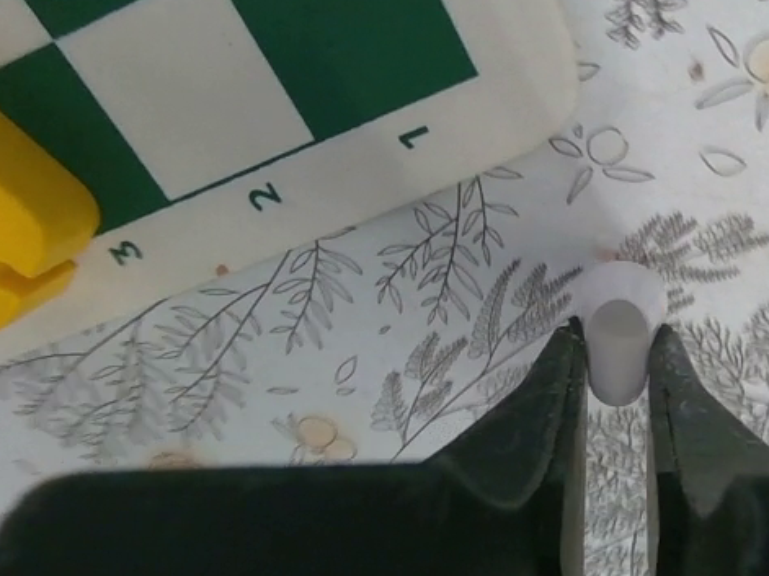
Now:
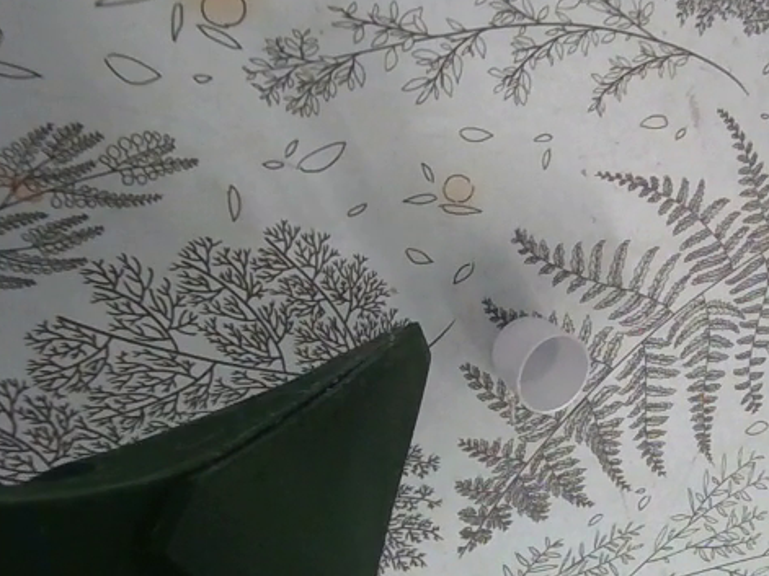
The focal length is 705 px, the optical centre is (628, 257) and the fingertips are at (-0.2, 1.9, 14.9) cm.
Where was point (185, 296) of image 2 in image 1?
[753, 353]
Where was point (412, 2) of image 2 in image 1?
out of view
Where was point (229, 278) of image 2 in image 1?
out of view
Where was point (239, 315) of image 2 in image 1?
out of view
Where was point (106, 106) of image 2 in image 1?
[701, 197]
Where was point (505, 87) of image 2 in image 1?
out of view
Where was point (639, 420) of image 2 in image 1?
out of view
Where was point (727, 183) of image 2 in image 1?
out of view
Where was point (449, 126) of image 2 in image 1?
out of view
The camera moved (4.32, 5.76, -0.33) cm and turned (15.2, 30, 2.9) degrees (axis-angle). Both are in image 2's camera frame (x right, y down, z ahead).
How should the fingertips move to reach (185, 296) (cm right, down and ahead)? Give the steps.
In image 1: (753, 353)
Lens distortion: small
With the camera's turn undone = (753, 353) rotated by (-15.2, -30, -2.9) degrees = (376, 573)
Disparity in y = 573 - 296 = 277 px
Pixels from centre = 573 - 257 = 316 px
Depth = (focal length * move down - pixels from centre * move ahead) / disparity = (705 * 5.76 - 316 * (-0.33)) / 277 = (4060.8 - (-104.28)) / 277 = 4165.08 / 277 = 15.0 cm
Right of the camera ~ -9.6 cm
Down from the camera ~ 0.8 cm
Offset = (right, down, depth) - fingertips = (-9.6, 0.8, 15.0) - (-0.2, 1.9, 14.9) = (-9.4, -1.1, 0.1) cm
Would the fingertips close on that exact spot? no
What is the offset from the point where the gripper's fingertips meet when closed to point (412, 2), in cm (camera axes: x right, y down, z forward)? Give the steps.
In image 1: out of view, so can't triangulate
Estimated depth ~ 16.2 cm
Right of the camera = (x - centre x) * depth / focal length = (412 - 628) * 16.2 / 705 = -5.0 cm
Down from the camera = (y - centre y) * depth / focal length = (2 - 257) * 16.2 / 705 = -5.9 cm
Offset = (right, down, depth) - fingertips = (-5.0, -5.9, 16.2) - (-0.2, 1.9, 14.9) = (-4.8, -7.8, 1.3) cm
Would the fingertips close on that exact spot? no
